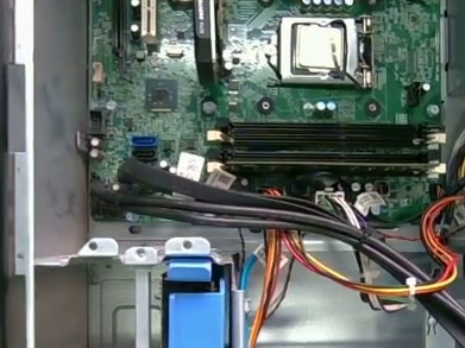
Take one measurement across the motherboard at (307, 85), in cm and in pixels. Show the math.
Physical size ~ 24.5 cm
Edge pixels: (90, 85), (440, 85)
Size in pixels = 440 - 90 = 350 px
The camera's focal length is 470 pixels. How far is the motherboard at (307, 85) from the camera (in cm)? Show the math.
Distance from the camera = focal length * physical size / size in pixels = 470 * 24.5 / 350 = 32.9 cm
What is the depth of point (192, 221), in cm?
25.3
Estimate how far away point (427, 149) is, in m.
0.325
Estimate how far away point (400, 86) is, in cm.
33.2
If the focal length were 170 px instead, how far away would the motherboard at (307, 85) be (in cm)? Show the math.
Distance from the camera = focal length * physical size / size in pixels = 170 * 24.5 / 350 = 11.9 cm
